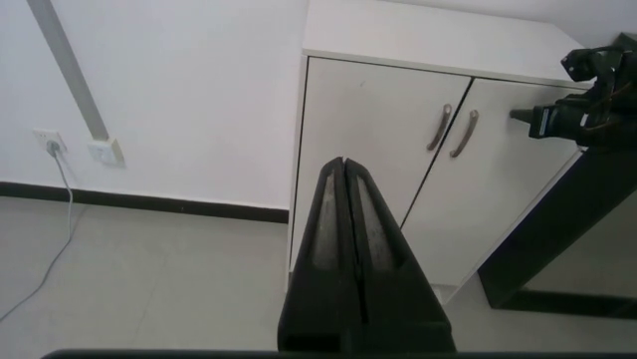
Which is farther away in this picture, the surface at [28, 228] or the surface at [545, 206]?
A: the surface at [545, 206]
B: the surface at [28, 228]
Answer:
B
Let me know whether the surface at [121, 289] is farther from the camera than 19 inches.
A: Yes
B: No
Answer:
A
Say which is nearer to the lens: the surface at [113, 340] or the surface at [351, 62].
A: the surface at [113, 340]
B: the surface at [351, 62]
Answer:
B
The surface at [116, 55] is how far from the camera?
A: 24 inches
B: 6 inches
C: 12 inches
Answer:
A
